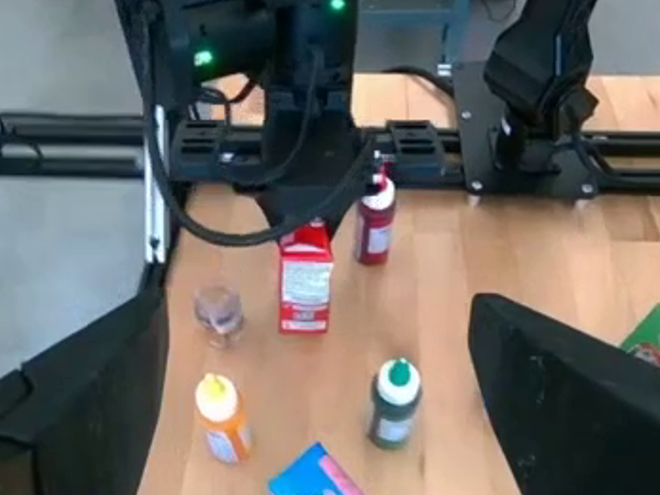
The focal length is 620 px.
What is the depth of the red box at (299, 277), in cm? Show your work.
True size ≈ 3.8 cm
Endpoints: (280, 277), (331, 277)
Apparent size = 331 - 280 = 51 px
Distance = focal length × true size / apparent size = 620 × 3.8 / 51 = 46.2 cm
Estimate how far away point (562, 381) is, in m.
0.08
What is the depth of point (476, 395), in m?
0.51
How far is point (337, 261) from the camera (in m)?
0.60
